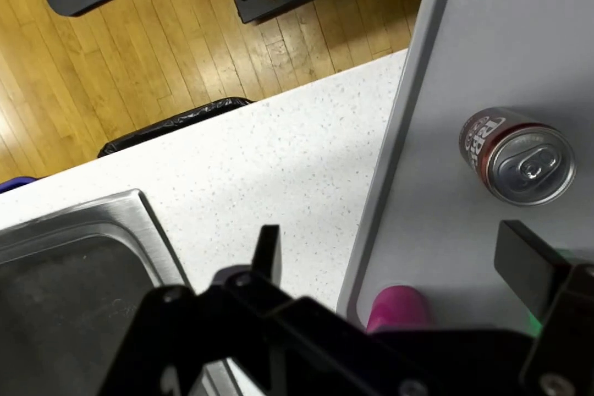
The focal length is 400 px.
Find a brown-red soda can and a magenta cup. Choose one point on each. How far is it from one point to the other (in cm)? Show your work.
Brown-red soda can: pixel (518, 157), depth ≈ 25.9 cm
Magenta cup: pixel (399, 308), depth ≈ 37.2 cm
Gap in the image plane ≈ 13.8 cm
Depth gap = 37.2 − 25.9 = 11.3 cm
Straight-line distance = √(gap in the image plane² + depth gap²) = √(13.8² + 11.3²) = 17.8 cm
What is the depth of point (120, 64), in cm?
124.2
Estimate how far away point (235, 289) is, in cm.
11.3
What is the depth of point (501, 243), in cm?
15.8
